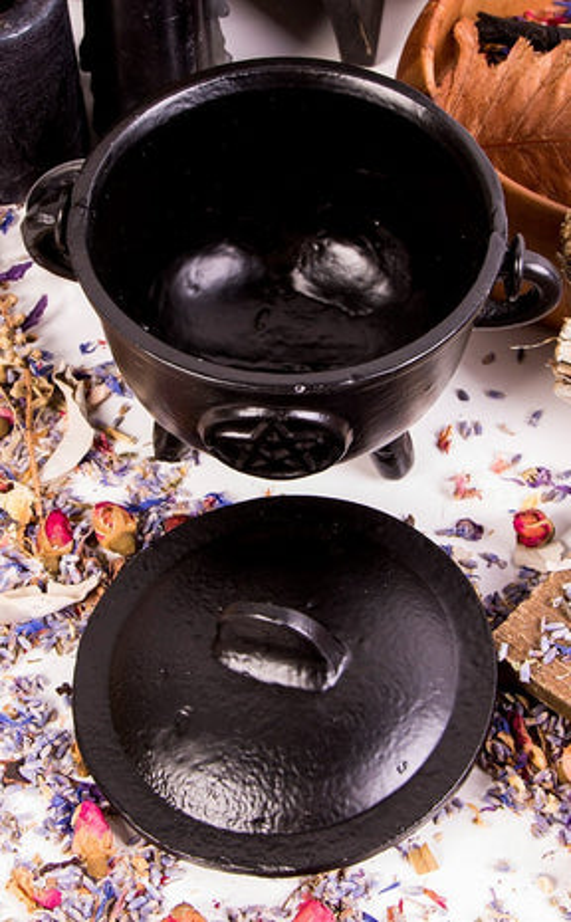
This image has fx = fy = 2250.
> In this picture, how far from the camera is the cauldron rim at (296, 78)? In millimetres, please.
About 671 mm.
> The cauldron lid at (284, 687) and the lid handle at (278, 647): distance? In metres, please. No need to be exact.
About 0.01 m.
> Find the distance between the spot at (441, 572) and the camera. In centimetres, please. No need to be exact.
Roughly 67 cm.
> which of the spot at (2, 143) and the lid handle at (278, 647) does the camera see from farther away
The spot at (2, 143) is more distant.
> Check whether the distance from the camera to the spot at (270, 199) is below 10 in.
No
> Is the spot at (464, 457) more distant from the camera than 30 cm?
Yes
